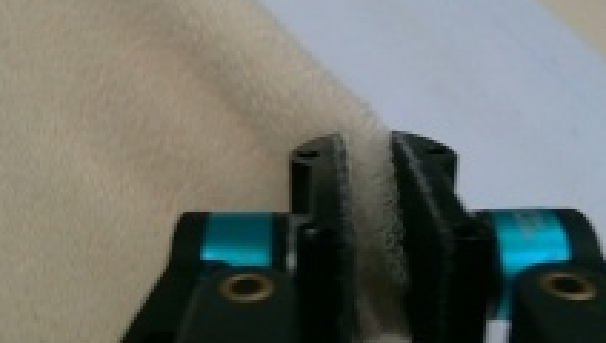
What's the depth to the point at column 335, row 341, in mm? 78mm
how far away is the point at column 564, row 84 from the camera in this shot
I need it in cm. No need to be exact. 26cm
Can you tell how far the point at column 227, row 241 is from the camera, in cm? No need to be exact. 8cm
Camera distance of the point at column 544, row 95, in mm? 261mm
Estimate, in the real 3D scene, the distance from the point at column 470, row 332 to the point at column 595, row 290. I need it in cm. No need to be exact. 2cm
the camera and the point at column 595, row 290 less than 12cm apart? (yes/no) Yes
